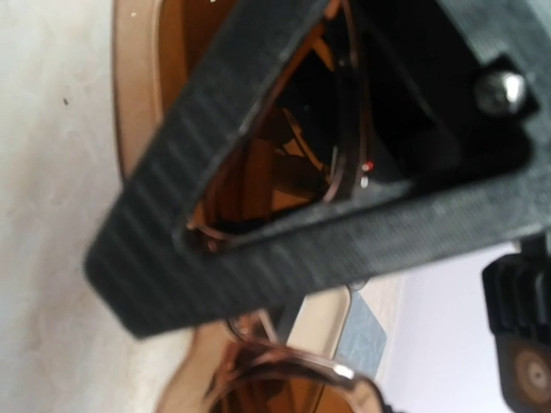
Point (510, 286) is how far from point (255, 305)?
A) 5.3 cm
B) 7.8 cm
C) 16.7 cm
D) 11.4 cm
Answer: B
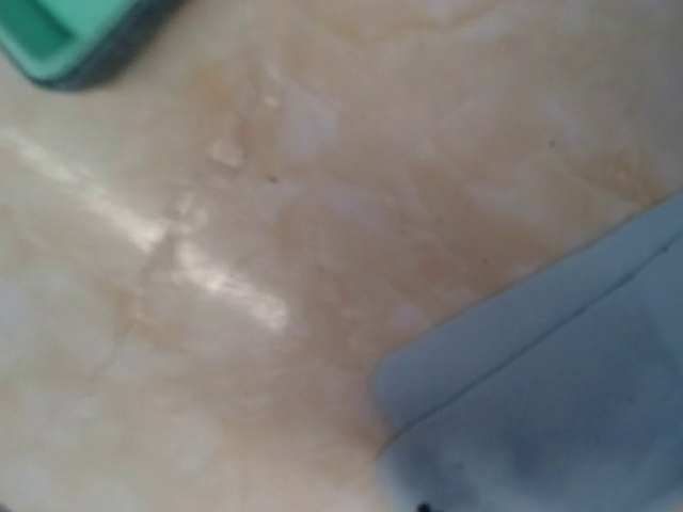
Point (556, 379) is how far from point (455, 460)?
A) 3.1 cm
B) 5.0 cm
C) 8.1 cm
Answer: A
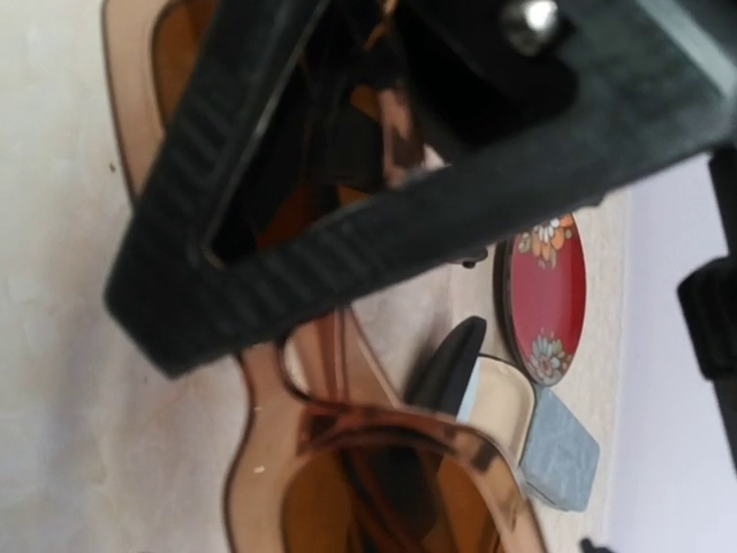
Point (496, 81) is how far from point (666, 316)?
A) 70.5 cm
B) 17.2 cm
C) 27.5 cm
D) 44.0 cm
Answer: A
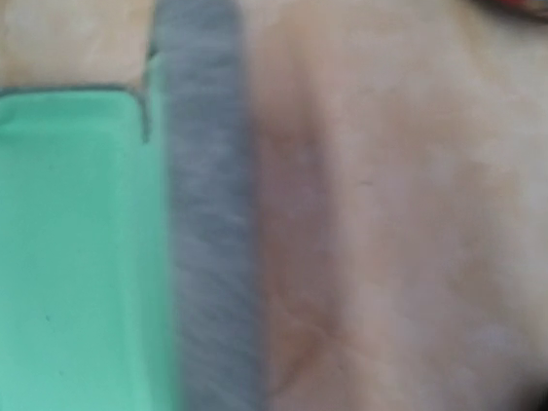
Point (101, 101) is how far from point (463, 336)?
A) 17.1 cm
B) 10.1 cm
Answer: A
